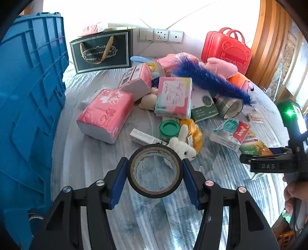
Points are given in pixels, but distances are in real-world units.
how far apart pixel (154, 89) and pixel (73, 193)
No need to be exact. 278 mm
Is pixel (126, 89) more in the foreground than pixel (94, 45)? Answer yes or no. yes
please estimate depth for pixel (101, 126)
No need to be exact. 199 mm
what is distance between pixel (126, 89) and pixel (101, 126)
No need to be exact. 118 mm
